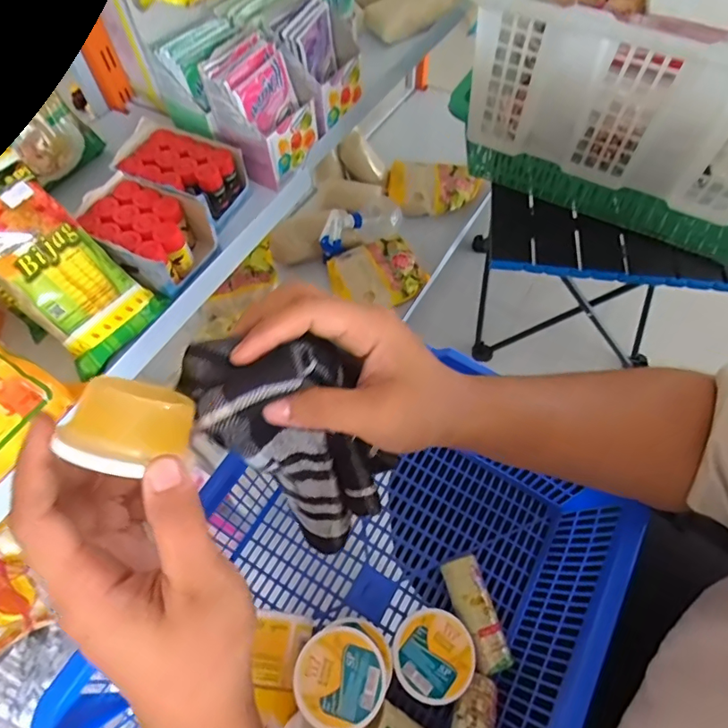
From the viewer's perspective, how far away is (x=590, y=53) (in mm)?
458

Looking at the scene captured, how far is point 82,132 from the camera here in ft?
1.828

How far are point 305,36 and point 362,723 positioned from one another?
0.602 meters

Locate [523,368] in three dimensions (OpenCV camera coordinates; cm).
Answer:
(33.5, 0.8, 104.6)

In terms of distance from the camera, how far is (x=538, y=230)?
2.388ft

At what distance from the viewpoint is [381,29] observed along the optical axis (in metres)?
0.687

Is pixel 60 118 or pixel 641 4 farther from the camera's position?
pixel 641 4

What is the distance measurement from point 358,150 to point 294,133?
0.616 meters

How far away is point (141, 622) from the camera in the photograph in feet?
0.622

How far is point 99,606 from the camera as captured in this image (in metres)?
0.188

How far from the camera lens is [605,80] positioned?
48.4 cm

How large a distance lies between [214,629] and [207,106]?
1.623ft

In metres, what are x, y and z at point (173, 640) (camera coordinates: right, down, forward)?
(-0.073, 0.107, 0.192)

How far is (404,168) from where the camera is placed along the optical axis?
114.3cm

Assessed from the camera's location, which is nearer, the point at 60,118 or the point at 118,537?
the point at 118,537

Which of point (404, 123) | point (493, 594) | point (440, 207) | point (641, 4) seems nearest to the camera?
point (493, 594)

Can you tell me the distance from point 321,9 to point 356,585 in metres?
0.582

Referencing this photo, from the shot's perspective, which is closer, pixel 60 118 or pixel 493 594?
pixel 493 594

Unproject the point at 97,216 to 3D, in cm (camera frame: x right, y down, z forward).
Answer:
(-24.5, -13.5, 45.8)

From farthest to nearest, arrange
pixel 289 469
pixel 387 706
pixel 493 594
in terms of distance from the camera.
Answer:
pixel 493 594
pixel 387 706
pixel 289 469

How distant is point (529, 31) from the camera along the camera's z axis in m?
0.464

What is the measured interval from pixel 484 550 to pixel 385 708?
145 mm

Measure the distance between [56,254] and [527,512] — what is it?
44.1 centimetres
